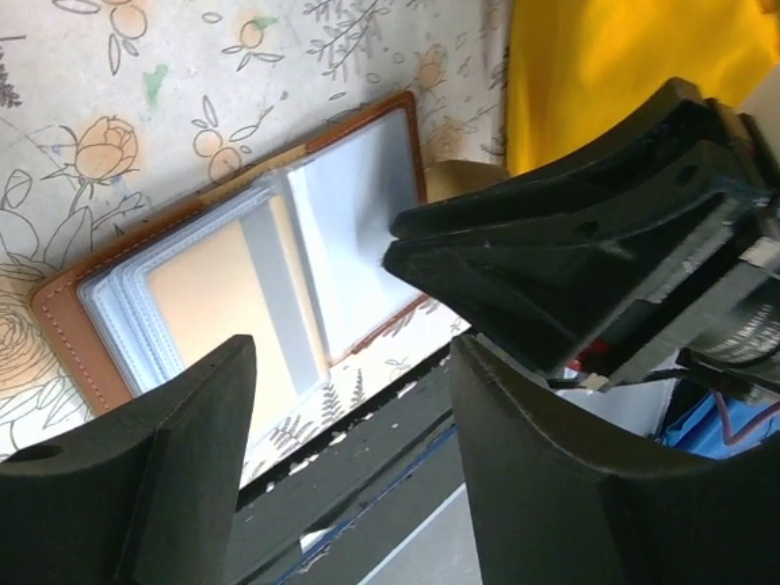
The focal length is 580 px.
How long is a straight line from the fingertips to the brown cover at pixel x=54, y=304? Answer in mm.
The brown cover at pixel x=54, y=304 lies roughly 85 mm from the fingertips.

